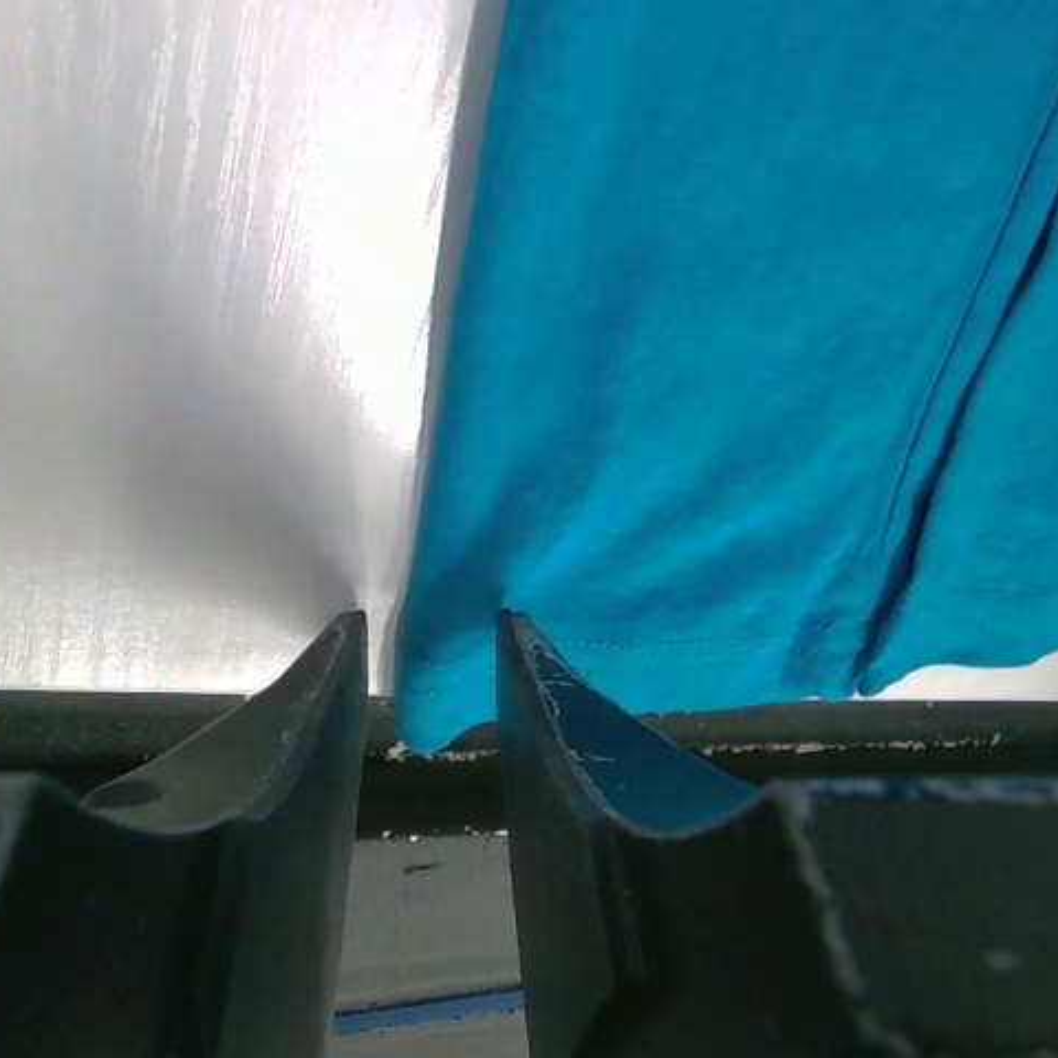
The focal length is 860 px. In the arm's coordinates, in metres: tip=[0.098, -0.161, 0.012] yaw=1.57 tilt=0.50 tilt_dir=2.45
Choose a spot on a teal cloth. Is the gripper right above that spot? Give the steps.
Teal cloth: pixel (785, 430)
Going straight down, the gripper lands at: (399, 590)
Offset right in the picture ~ 0.086 m
Offset up in the picture ~ 0.019 m
Picture right, in the arm's axes = (cos(yaw), sin(yaw)) = (cos(1.57), sin(1.57)) = (0.001, 1.000)
Picture up, in the arm's axes = (-sin(yaw), cos(yaw)) = (-1.000, 0.001)
Move = offset right * picture right + offset up * picture up = 0.086 * (0.001, 1.000) + 0.019 * (-1.000, 0.001) = (-0.019, 0.086) m
Goal = tip + move = (0.098, -0.161) + (-0.019, 0.086) = (0.079, -0.075) m
Length of the move = sqrt((-0.019)**2 + 0.086**2) = 0.088 m
Lined up (within 0.02 m)? 0.088 >= 0.02, so no
